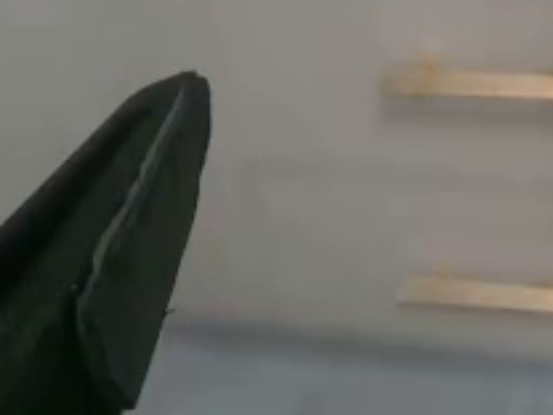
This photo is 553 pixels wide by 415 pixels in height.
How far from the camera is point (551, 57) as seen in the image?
21.27 inches

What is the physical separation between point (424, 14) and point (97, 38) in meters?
0.240

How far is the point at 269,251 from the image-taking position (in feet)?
2.514

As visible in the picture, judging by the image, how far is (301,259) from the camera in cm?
76.0

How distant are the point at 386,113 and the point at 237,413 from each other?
1.301 feet

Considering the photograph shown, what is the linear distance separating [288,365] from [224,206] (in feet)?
0.798

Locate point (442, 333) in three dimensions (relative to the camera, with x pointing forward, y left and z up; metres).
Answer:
(0.779, -0.149, -0.114)

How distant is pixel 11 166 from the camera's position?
2.589ft

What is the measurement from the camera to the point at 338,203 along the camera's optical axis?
0.697 m

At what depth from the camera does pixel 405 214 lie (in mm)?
681

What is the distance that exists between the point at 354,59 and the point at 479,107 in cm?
9.2

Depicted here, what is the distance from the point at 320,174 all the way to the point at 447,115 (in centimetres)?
12.1

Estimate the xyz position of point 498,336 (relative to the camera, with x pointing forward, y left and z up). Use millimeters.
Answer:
(761, -196, -116)

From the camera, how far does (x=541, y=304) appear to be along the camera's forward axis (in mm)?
692

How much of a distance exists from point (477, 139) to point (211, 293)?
0.324 m

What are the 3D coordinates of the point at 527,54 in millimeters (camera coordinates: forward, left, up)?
(544, -163, 99)

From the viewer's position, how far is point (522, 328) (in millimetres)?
746

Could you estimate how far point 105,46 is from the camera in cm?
65.4
